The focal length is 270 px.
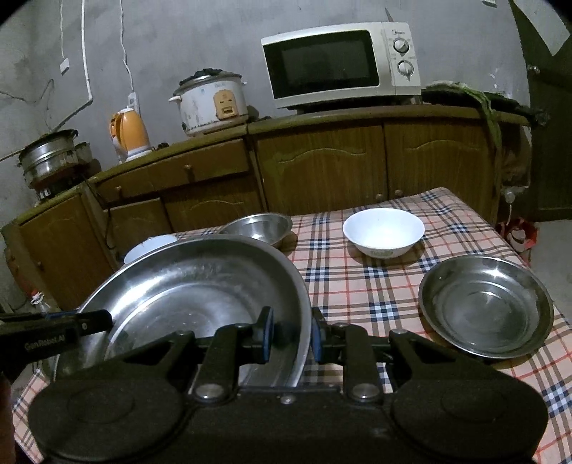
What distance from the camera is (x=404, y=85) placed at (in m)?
0.619

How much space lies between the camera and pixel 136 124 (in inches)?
35.71

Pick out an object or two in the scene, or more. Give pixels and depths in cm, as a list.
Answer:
- white bowl [384,232]: 49.7 cm

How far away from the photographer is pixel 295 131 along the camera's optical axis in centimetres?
69.5

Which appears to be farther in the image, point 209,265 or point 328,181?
point 328,181

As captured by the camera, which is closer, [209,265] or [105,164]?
[209,265]

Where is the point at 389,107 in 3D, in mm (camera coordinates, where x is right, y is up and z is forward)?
(279, 390, 614)

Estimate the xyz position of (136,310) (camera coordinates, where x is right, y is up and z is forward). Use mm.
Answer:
(-127, -51, 197)

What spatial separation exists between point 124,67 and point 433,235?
169.2cm

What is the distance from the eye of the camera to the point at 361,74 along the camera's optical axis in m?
0.634

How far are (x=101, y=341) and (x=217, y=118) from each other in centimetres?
88.3

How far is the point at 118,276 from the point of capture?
0.661 feet

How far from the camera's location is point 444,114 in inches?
22.53

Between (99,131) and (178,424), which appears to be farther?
(99,131)

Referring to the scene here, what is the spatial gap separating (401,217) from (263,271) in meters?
0.394

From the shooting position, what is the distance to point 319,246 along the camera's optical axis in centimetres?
53.0

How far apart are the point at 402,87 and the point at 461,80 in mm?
580

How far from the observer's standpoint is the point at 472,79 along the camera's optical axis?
81.0cm
